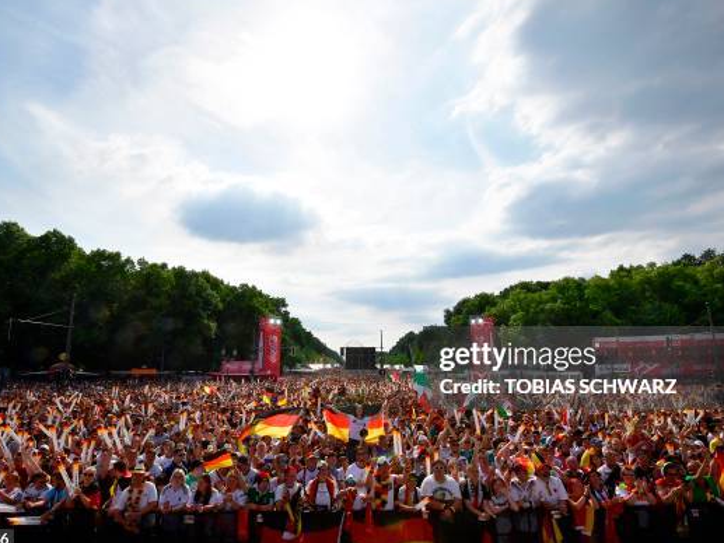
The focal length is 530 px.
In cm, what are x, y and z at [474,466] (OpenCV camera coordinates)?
(179, 314, 861)

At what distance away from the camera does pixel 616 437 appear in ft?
41.8

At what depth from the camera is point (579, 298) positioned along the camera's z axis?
73.0 meters

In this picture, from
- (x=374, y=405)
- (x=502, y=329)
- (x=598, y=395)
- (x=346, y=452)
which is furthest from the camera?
(x=502, y=329)

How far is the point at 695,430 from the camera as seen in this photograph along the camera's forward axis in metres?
15.4

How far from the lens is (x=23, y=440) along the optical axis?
442 inches

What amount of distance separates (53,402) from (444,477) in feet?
76.7

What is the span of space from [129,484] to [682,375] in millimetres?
32925

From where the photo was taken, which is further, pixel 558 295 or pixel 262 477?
pixel 558 295

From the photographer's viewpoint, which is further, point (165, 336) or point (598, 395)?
point (165, 336)

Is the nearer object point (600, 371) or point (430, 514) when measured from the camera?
point (430, 514)

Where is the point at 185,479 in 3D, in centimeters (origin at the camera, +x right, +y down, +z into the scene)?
(-307, 362, 917)

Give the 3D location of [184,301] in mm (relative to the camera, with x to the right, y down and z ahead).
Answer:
(-23807, 4038, 70602)

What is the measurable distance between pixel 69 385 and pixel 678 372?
43.1 m

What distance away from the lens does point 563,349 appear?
104 feet

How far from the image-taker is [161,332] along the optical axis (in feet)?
224

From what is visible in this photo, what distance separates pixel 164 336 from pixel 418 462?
63924 mm

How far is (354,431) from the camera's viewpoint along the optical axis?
692 inches

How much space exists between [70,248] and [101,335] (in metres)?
10.5

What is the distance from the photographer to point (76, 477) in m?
8.23

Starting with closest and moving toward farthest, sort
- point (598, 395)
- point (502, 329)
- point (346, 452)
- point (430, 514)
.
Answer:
point (430, 514) < point (346, 452) < point (598, 395) < point (502, 329)

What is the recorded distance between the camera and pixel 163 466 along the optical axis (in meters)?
10.5

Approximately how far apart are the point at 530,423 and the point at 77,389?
34.6 meters
